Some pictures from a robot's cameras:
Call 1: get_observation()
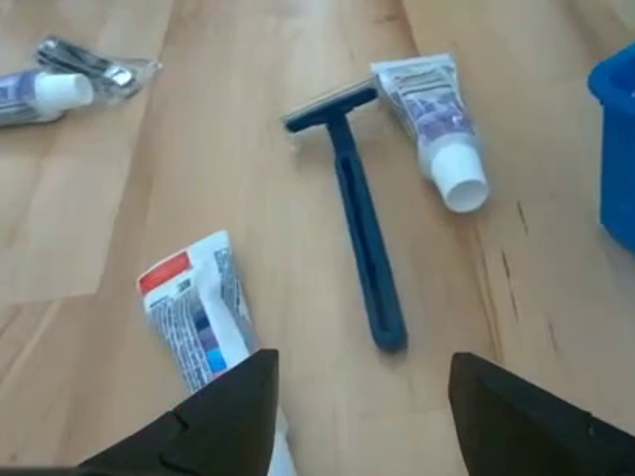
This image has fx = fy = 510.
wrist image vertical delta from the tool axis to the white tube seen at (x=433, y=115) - Up: 4.8 cm
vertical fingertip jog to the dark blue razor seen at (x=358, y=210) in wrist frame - Up: 1.6 cm
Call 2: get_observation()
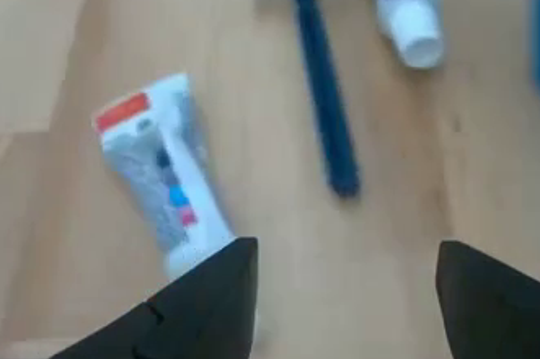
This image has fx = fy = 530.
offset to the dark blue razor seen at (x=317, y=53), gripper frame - Left: 0.8 cm, then up: 2.6 cm, then forward: 10.4 cm
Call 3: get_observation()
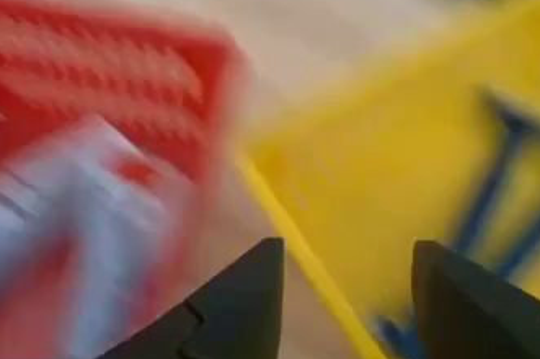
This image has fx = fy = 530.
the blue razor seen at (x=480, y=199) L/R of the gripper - Right
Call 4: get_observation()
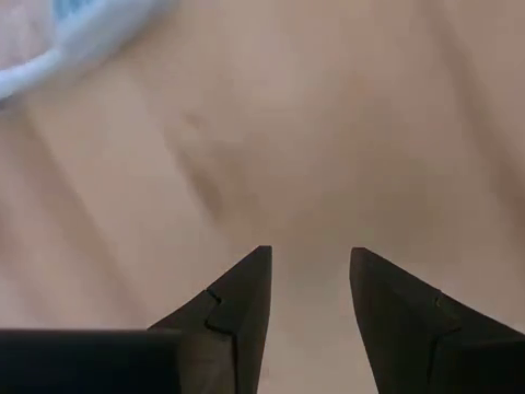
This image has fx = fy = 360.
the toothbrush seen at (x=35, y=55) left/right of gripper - Left
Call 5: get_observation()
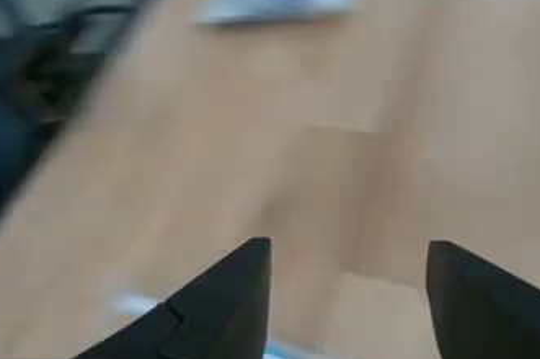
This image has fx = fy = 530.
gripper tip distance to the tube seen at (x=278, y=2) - 25.7 cm
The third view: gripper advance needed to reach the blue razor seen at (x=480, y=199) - 9.2 cm
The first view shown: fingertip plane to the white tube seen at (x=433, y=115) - 9.6 cm
